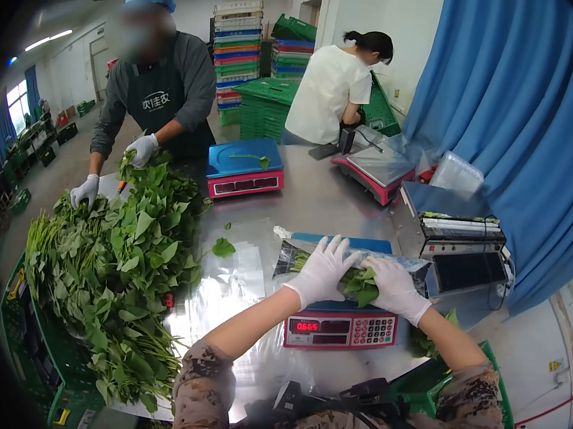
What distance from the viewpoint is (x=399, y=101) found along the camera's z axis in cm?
126.4

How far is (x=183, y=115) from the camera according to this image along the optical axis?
0.703 metres

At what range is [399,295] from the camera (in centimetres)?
34.4

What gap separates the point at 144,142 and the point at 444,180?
123.2 cm

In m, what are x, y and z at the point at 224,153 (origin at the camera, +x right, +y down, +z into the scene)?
(-0.255, -0.245, 0.840)

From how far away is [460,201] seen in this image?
0.797 m

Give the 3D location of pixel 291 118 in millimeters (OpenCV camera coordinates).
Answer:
(16, -501, 1075)

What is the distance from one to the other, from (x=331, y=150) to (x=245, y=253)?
27.91 inches

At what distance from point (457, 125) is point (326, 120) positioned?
0.686 m

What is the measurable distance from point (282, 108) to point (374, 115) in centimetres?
71.5

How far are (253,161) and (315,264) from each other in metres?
0.533

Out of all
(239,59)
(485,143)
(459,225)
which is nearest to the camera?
(459,225)

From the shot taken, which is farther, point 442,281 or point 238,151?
point 238,151

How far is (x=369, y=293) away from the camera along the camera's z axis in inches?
15.18

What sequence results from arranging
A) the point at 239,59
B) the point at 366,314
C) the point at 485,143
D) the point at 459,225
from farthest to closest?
the point at 239,59, the point at 485,143, the point at 459,225, the point at 366,314

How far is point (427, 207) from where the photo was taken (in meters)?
0.959

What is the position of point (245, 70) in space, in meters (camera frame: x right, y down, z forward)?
(-0.521, -1.655, 2.106)

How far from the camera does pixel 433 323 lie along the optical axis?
291 millimetres

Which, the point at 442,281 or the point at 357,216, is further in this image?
the point at 357,216

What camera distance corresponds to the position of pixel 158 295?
0.500 meters

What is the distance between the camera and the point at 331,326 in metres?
0.475

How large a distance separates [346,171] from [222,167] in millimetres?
521
